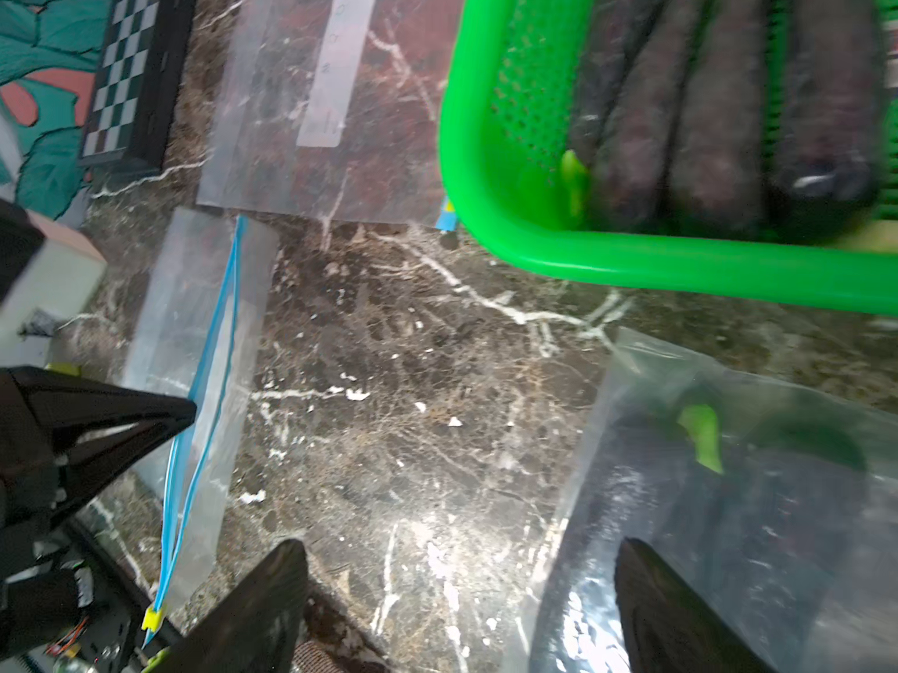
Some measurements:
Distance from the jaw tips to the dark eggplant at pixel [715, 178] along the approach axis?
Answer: 11.6 cm or so.
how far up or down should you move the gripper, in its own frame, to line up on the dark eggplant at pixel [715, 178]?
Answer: Shift 6.9 cm up.
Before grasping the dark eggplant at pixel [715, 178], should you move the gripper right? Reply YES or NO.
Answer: YES
